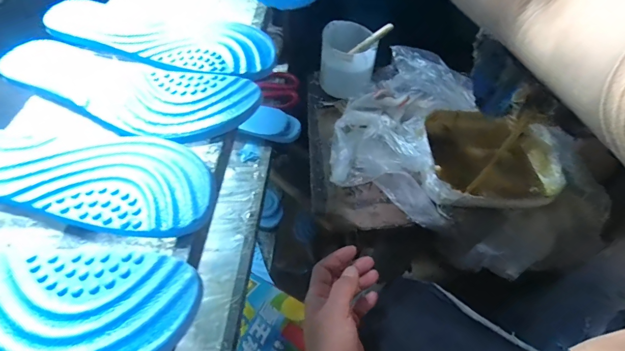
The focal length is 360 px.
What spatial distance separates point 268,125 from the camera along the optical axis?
572mm

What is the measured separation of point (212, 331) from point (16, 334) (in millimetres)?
222

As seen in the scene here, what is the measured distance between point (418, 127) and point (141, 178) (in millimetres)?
352

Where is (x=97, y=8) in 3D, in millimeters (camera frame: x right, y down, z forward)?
(-251, -195, 415)

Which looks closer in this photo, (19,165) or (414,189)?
(19,165)

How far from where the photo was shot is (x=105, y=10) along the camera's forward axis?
417 millimetres

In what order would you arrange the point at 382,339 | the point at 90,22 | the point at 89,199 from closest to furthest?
the point at 89,199 → the point at 90,22 → the point at 382,339

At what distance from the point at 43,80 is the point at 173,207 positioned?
0.692ft

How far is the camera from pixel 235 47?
37.2cm

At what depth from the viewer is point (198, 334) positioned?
15.92 inches

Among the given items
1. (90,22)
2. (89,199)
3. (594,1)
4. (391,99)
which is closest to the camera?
(594,1)

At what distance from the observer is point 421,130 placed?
0.482 metres

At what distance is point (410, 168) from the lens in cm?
47.0

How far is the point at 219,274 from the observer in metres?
0.440

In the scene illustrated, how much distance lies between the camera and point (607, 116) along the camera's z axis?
8.08 inches

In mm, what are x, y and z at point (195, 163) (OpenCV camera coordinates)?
(-93, -10, 282)

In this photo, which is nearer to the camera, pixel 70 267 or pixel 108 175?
pixel 70 267

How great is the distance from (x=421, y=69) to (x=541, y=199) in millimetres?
247

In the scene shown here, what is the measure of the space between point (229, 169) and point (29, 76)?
0.258 meters

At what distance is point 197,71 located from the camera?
358 millimetres

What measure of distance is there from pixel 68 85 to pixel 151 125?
104 millimetres

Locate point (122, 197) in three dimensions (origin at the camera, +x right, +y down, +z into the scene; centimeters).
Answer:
(-14.4, 1.6, 26.9)

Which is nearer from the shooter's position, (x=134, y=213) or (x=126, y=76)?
(x=134, y=213)
